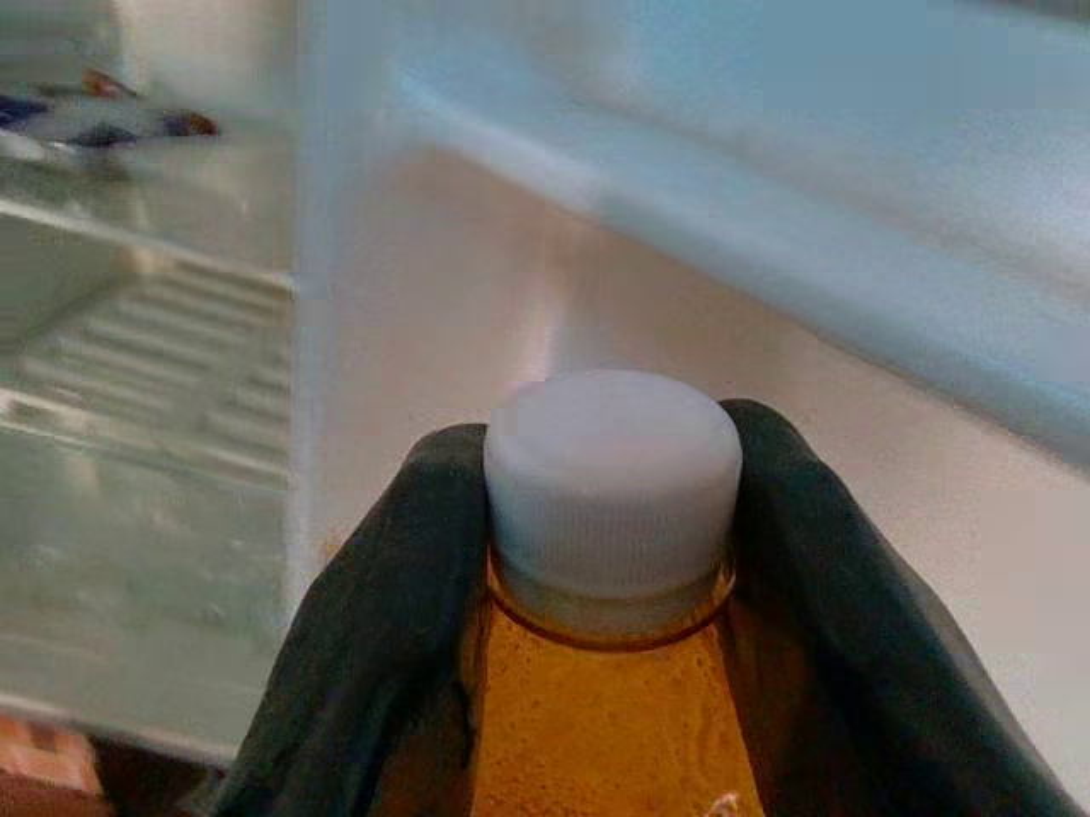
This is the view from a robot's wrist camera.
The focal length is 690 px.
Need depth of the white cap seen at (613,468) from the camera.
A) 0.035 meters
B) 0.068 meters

B

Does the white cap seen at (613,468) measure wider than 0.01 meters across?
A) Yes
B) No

A

